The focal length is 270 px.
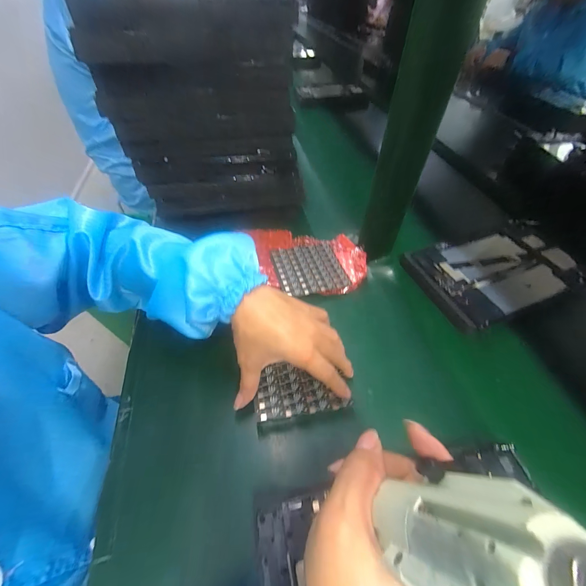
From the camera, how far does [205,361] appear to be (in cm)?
33.1

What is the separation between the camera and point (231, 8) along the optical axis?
30.7 cm

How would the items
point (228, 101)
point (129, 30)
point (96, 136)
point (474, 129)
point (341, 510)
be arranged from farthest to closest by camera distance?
point (474, 129)
point (96, 136)
point (228, 101)
point (129, 30)
point (341, 510)

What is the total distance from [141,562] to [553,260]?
2.037ft

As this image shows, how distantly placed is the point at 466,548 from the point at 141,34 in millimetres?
468

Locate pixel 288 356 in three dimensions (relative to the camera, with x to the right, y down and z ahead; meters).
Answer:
(-0.004, 0.059, 0.253)

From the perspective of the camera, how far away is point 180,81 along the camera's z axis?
33.6cm

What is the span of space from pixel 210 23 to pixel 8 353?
1.266 ft

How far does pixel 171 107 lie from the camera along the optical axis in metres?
0.350

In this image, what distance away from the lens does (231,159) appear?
404 mm

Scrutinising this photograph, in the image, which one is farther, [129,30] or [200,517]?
[129,30]

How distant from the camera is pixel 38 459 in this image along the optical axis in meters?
0.217

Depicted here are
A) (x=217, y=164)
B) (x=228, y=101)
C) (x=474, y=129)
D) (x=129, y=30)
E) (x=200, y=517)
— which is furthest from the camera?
(x=474, y=129)

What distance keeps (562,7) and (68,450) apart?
174.4 cm

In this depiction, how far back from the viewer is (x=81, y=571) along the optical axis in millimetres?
229

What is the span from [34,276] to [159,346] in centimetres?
13.8

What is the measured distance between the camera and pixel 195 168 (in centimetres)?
40.6

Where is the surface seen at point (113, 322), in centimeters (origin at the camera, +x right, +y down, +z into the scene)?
(-52.5, 8.6, 79.2)

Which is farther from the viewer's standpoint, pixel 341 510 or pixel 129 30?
pixel 129 30

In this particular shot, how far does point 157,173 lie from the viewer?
15.54 inches

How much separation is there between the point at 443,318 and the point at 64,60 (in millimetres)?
1072

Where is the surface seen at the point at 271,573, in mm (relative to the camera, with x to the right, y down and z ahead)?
(-16, 208, 201)

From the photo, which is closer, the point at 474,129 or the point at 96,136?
the point at 96,136
